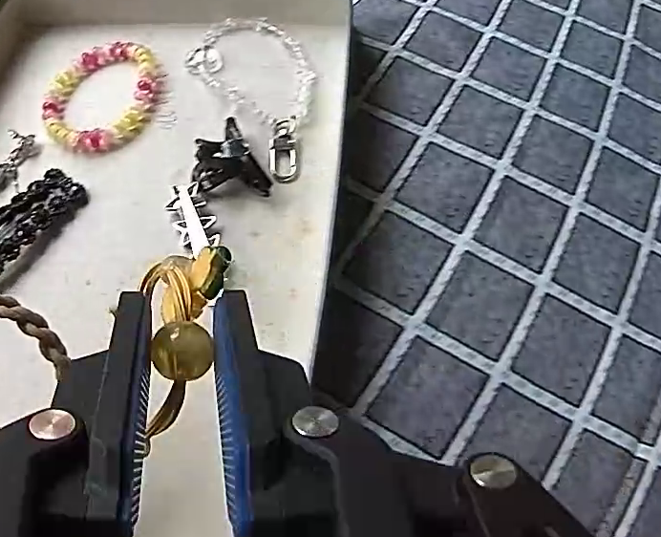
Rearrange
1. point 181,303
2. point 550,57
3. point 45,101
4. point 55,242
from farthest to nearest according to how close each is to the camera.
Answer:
point 550,57 > point 45,101 > point 55,242 > point 181,303

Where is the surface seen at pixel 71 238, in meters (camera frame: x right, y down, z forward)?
(-0.112, -0.011, 0.239)

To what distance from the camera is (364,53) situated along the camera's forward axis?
0.292 m

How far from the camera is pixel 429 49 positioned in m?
0.292

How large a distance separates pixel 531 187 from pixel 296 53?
13.5 cm

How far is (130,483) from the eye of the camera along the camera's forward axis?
73 mm

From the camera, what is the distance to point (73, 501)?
68mm

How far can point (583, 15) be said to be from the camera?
0.306 m

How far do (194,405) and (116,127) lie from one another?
0.137 meters

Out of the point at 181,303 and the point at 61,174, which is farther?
the point at 61,174

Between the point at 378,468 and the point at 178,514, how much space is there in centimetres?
14.1

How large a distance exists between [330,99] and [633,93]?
0.168 metres

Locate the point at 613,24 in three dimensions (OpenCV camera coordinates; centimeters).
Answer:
(17.8, -13.1, 30.2)

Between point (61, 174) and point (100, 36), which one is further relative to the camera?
point (100, 36)

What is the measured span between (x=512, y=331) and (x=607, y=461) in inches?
2.64

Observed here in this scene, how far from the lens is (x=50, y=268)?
23.1 centimetres

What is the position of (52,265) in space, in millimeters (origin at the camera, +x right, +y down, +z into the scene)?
(-118, 1, 232)

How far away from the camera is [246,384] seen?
0.300 feet

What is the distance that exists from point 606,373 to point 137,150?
0.229 m

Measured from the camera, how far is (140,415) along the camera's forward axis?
3.38 inches

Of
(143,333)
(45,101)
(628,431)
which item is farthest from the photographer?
(45,101)

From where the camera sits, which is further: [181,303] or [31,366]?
[31,366]

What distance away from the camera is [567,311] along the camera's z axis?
0.749ft
